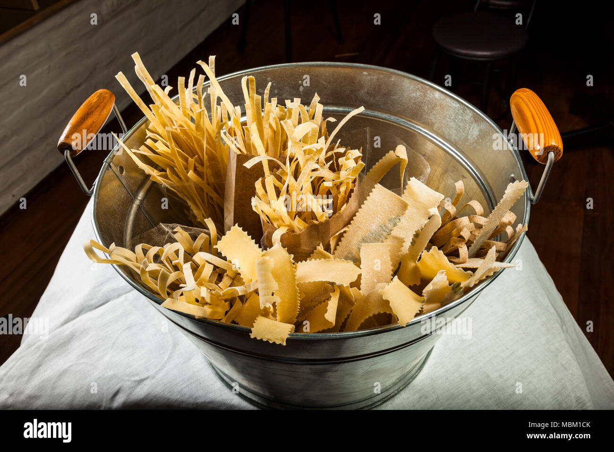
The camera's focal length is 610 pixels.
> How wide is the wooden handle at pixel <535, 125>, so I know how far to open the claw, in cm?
The physical width of the wooden handle at pixel <535, 125> comes out to 3.1 cm.
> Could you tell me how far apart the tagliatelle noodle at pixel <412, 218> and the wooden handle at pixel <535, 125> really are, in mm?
The real-world distance between the tagliatelle noodle at pixel <412, 218> and the wooden handle at pixel <535, 125> is approximately 138 mm.
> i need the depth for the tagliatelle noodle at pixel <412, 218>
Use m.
From where the picture was taken, the tagliatelle noodle at pixel <412, 218> is about 0.509 m away.
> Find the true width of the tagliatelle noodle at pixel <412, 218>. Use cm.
In reality, the tagliatelle noodle at pixel <412, 218> is 2.0 cm wide.
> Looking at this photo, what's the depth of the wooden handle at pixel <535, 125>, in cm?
The depth of the wooden handle at pixel <535, 125> is 52.9 cm.
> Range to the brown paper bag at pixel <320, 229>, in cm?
The brown paper bag at pixel <320, 229> lies at roughly 54.0 cm from the camera.
